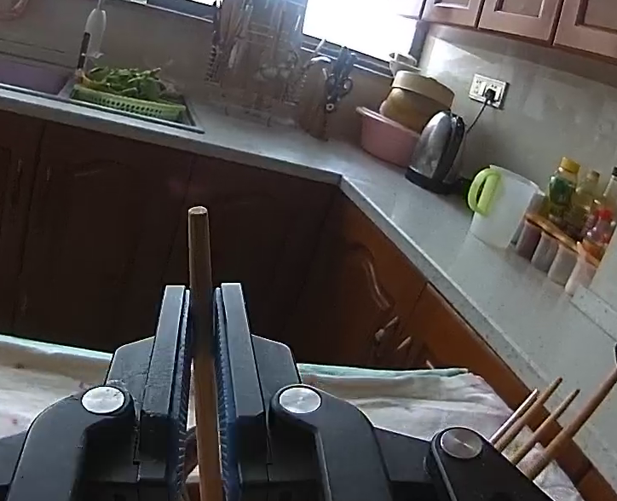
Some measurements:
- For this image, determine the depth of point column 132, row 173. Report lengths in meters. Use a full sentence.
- The distance between the lens and point column 132, row 173 is 1.126 m.
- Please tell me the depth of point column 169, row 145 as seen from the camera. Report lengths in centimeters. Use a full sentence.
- Point column 169, row 145 is at a depth of 112.2 cm.
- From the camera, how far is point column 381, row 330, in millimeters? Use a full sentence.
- In camera coordinates, point column 381, row 330 has a depth of 1006 mm.
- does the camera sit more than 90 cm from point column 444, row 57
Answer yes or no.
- yes
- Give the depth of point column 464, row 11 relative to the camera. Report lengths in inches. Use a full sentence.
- From where the picture was taken, point column 464, row 11 is about 51.5 in away.
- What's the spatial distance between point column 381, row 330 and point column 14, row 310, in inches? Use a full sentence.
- The straight-line distance between point column 381, row 330 and point column 14, row 310 is 35.4 in.
